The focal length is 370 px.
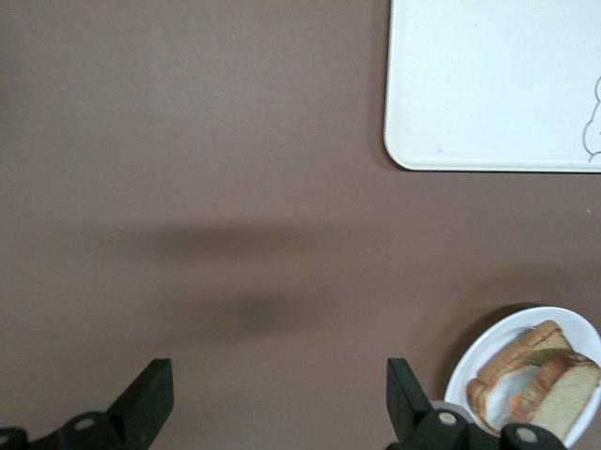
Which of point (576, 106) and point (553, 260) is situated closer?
point (576, 106)

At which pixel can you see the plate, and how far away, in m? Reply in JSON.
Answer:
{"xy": [496, 342], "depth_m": 0.428}

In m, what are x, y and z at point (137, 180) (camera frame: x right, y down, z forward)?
(-0.144, -0.042, 0.314)

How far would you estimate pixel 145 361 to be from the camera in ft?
1.134

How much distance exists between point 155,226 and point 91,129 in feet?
0.310

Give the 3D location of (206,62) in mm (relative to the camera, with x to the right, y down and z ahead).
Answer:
(-83, -143, 309)

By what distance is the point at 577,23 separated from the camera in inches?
14.89

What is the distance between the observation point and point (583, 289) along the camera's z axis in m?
0.458

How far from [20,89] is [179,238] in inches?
6.61

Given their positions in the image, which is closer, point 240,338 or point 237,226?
point 237,226

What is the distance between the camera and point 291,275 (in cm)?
36.4

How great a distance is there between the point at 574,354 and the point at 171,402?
16.76 inches

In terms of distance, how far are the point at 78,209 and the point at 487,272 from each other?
42.5 centimetres

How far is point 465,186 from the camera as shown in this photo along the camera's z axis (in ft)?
1.278

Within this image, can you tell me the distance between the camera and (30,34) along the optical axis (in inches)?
10.92

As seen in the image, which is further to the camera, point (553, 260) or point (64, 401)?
point (553, 260)

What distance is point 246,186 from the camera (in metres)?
0.337

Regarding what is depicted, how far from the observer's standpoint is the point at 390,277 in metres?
0.390
